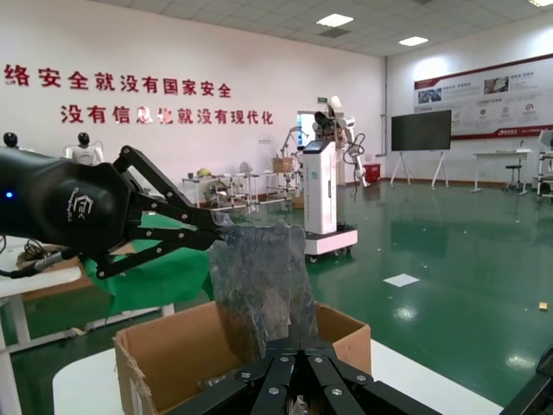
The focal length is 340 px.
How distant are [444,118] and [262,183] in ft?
12.316

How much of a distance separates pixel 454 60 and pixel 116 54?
6.064m

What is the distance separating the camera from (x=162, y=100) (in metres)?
5.481

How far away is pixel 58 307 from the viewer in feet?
8.677

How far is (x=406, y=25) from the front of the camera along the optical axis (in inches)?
232.30

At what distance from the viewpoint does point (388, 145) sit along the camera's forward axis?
7821 millimetres

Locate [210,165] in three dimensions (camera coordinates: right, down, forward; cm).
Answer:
(-118.9, -77.1, 594.0)

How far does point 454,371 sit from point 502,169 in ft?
18.414

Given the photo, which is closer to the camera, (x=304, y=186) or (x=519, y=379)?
(x=519, y=379)

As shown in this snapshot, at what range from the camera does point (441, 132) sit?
6.560 meters

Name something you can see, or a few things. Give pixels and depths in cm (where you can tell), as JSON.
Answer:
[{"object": "packaging", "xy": [259, 286]}, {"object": "brown box", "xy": [172, 347], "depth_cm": 57.5}]

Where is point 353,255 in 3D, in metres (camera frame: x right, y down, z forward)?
(0.765, 0.465, 3.432)

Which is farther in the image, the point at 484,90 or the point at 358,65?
the point at 358,65

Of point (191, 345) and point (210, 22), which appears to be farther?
point (210, 22)

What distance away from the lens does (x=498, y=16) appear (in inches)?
221.31

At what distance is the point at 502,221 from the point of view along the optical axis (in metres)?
4.311

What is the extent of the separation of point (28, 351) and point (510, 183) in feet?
23.177

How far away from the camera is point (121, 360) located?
0.497 m
